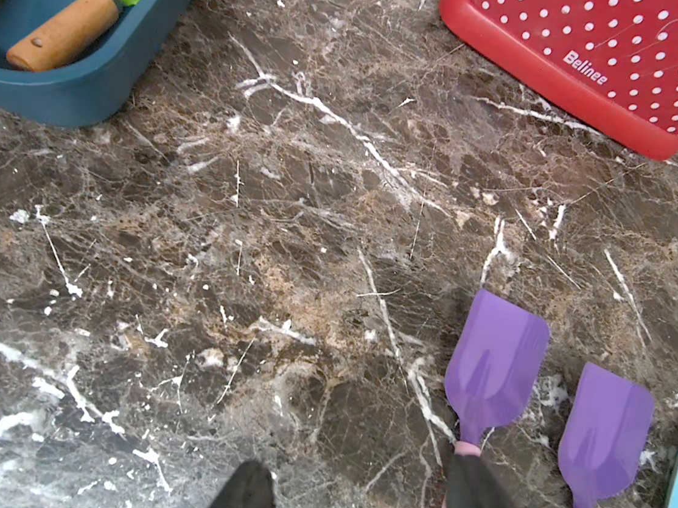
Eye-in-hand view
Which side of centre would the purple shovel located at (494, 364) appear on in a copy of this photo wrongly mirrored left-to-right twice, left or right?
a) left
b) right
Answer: b
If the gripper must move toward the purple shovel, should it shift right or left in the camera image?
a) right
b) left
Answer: a
